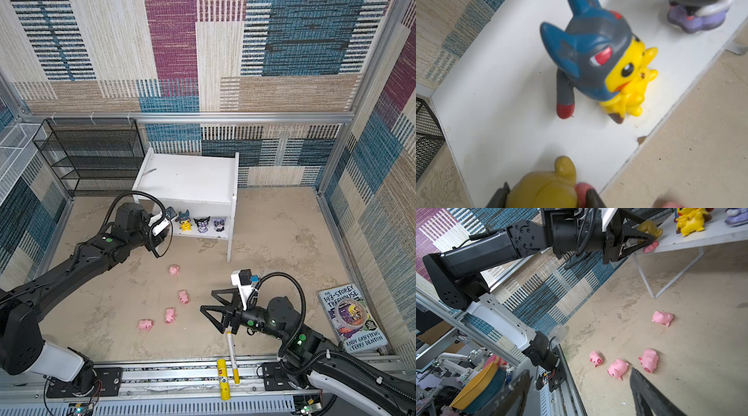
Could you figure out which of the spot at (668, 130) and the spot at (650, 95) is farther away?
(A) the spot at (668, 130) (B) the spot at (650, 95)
A
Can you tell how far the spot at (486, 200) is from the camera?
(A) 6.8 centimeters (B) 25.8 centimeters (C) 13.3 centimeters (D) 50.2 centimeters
C
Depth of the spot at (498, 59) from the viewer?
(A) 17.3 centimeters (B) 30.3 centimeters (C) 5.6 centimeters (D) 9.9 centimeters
A
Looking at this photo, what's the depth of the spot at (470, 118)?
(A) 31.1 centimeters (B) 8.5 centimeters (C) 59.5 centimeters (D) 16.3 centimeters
D
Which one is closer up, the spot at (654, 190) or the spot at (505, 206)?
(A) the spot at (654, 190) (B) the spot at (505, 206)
B
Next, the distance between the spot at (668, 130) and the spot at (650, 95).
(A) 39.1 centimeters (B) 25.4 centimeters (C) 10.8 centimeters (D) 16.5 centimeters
D
